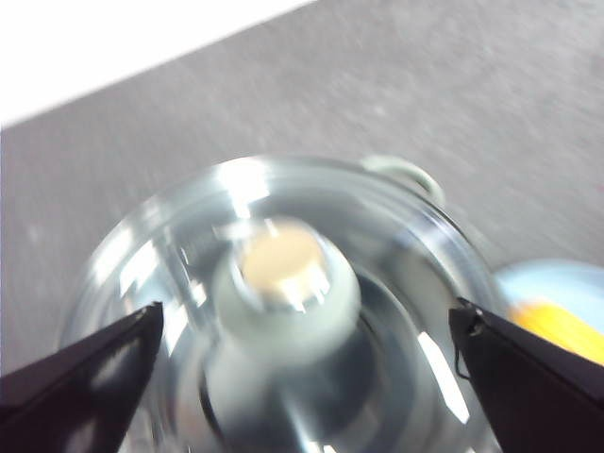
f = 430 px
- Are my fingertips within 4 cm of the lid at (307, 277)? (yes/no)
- no
